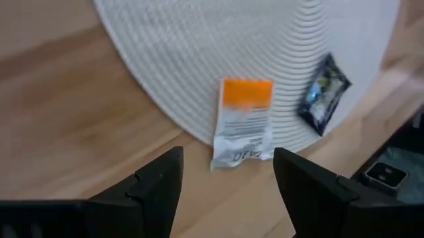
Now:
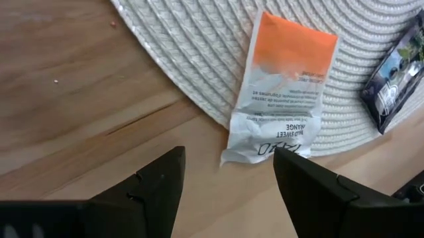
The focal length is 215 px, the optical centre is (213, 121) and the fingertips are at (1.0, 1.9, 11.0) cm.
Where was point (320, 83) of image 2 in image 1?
[267, 111]
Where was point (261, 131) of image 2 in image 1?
[234, 145]
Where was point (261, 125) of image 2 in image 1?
[233, 141]
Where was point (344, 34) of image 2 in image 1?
[277, 78]
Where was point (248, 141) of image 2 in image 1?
[226, 153]
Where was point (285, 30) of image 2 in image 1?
[239, 86]
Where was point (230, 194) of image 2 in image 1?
[220, 190]
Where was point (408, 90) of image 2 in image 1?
[332, 106]
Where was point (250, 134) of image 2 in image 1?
[227, 148]
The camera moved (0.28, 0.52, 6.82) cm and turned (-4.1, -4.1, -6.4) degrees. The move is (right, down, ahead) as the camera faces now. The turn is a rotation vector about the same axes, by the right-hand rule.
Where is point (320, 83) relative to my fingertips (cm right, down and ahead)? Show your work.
Same point in image 1: (267, 111)
Lens distortion: small
Corrected for the turn = (267, 111) rotated by (4.1, 4.1, 6.4) degrees = (286, 102)
Shift in x = 286 - 320 = -34 px
Pixels from centre = 286 - 213 = 73 px
Depth = (focal length × move right - pixels from centre × move ahead) / shift = (215 × 0.28 - 73 × 6.82) / (-34) = (60.2 - 497.86) / (-34) = -437.66 / (-34) = 12.9 cm
Right of the camera = (x - centre x) × depth / focal length = (320 - 213) × 12.9 / 215 = 6.4 cm
Down from the camera = (y - centre y) × depth / focal length = (83 - 121) × 12.9 / 215 = -2.3 cm
Offset = (right, down, depth) - fingertips = (6.4, -2.3, 12.9) - (1.0, 1.9, 11.0) = (5.4, -4.2, 1.9) cm
Would the fingertips close on that exact spot? no
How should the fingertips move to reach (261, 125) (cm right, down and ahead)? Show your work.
Same point in image 1: (233, 141)
Lens distortion: small
Corrected for the turn = (233, 141) rotated by (4.1, 4.1, 6.4) degrees = (247, 129)
Shift in x = 247 - 261 = -14 px
Pixels from centre = 247 - 213 = 34 px
Depth = (focal length × move right - pixels from centre × move ahead) / shift = (215 × 0.28 - 34 × 6.82) / (-14) = (60.2 - 231.88) / (-14) = -171.68 / (-14) = 12.3 cm
Right of the camera = (x - centre x) × depth / focal length = (261 - 213) × 12.3 / 215 = 2.7 cm
Down from the camera = (y - centre y) × depth / focal length = (125 - 121) × 12.3 / 215 = 0.2 cm
Offset = (right, down, depth) - fingertips = (2.7, 0.2, 12.3) - (1.0, 1.9, 11.0) = (1.7, -1.7, 1.3) cm
Would the fingertips close on that exact spot? no
